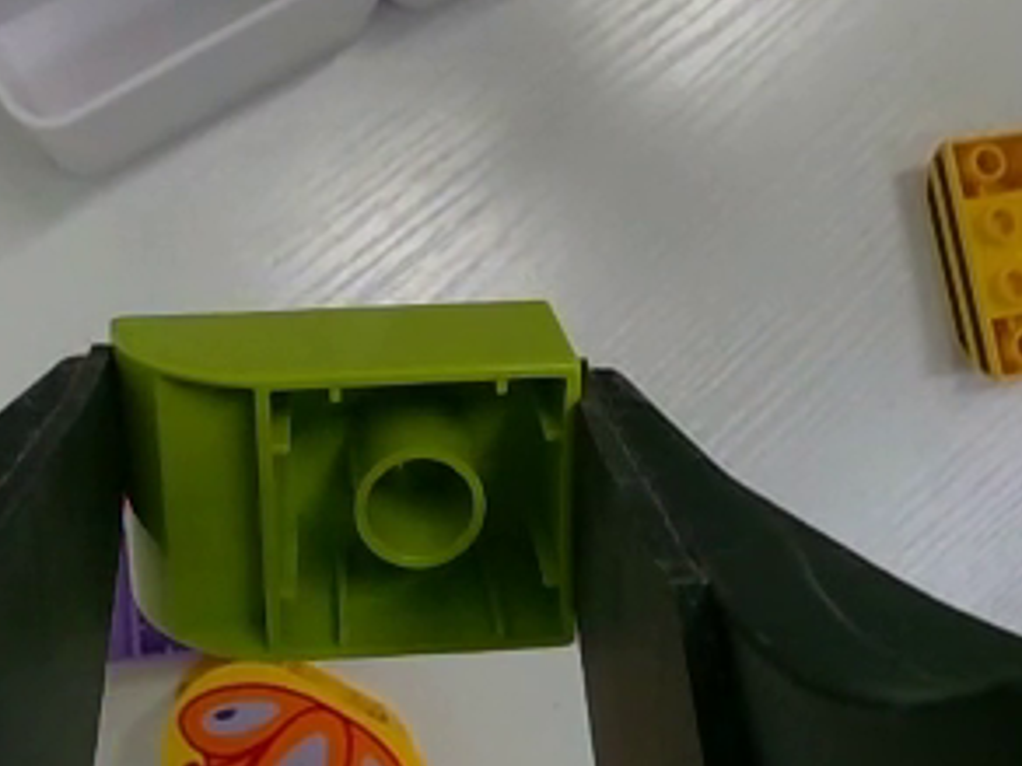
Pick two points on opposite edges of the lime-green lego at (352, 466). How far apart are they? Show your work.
Real size ≈ 3.6 cm
Edges: (346, 309), (360, 655)
Apparent size = √((360 − 346)² + (655 − 309)²) = 346 px
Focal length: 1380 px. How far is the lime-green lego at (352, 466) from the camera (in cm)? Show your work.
Depth = focal length × real size ÷ apparent size = 1380 × 3.6 ÷ 346 = 14.4 cm
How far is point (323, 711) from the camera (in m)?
0.306
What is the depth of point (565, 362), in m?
0.134
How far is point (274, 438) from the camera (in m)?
0.133
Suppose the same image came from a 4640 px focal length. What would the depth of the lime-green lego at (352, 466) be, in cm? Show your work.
Depth = focal length × real size ÷ apparent size = 4640 × 3.6 ÷ 346 = 48.3 cm
